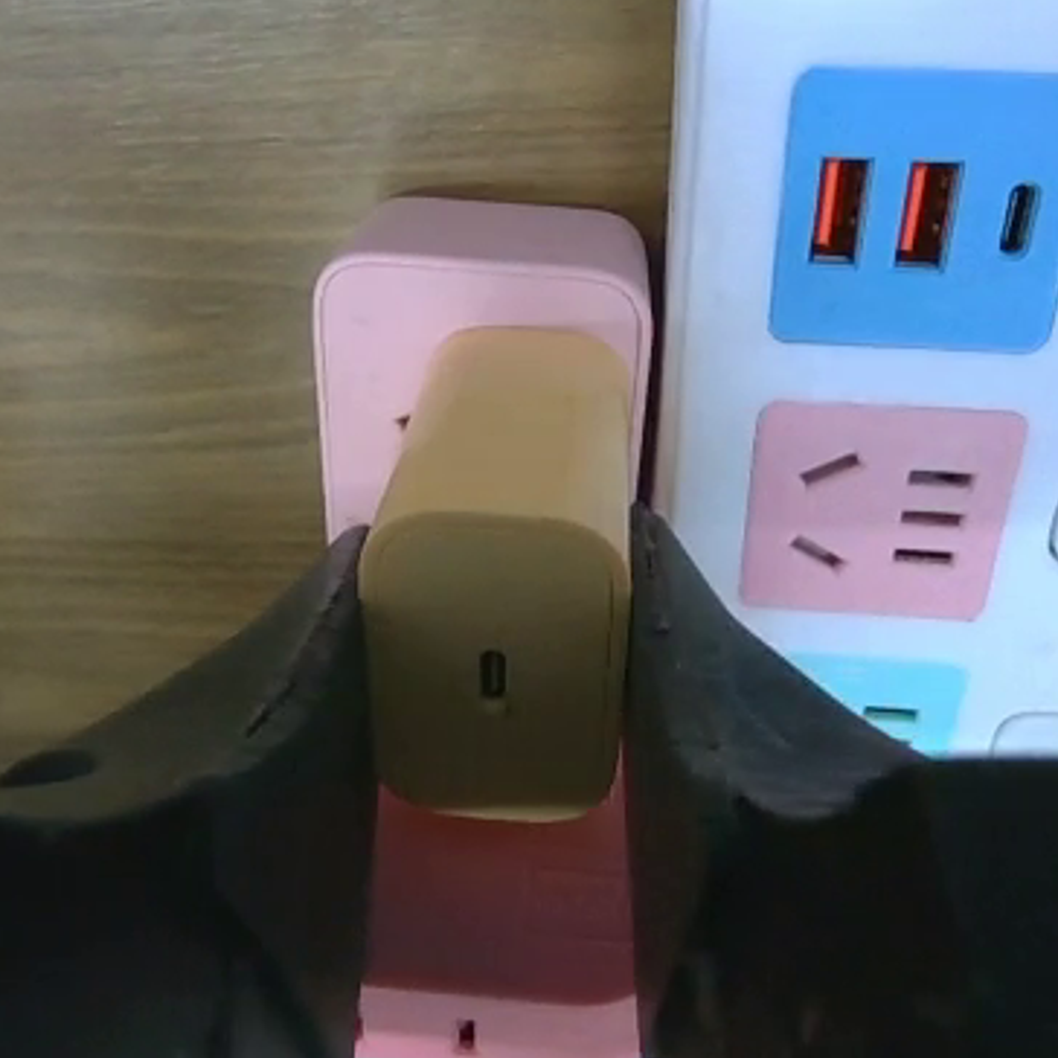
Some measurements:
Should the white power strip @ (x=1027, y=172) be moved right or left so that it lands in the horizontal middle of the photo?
left
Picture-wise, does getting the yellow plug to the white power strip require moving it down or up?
up
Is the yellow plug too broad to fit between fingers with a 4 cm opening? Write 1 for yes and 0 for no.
0
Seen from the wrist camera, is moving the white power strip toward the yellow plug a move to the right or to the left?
left
